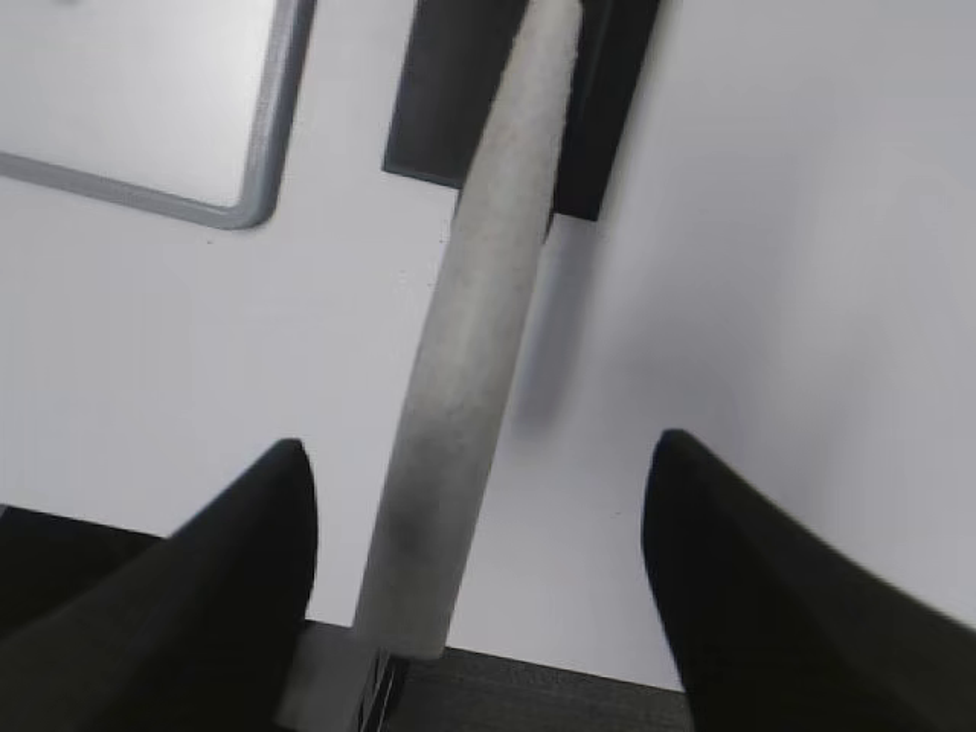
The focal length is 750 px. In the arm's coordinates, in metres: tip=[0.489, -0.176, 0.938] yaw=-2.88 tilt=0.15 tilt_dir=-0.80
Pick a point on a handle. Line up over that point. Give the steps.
Handle: at (481, 298)
Where the gripper would land: (486, 469)
Error right in the picture: about -0.001 m
Error up in the picture: about 0.029 m
Picture right, in the arm's axes = (cos(yaw), sin(yaw)) = (cos(-2.88), sin(-2.88)) = (-0.966, -0.259)
Picture up, in the arm's axes = (-sin(yaw), cos(yaw)) = (0.259, -0.966)
Move = error right * picture right + error up * picture up = -0.001 * (-0.966, -0.259) + 0.029 * (0.259, -0.966) = (0.008, -0.028) m
Goal = tip + move = (0.489, -0.176) + (0.008, -0.028) = (0.497, -0.204) m
Length of the move = sqrt(0.008^2 + (-0.028)^2) = 0.029 m
Lined up to begin with (within 0.02 m)? 0.029 >= 0.02, so no
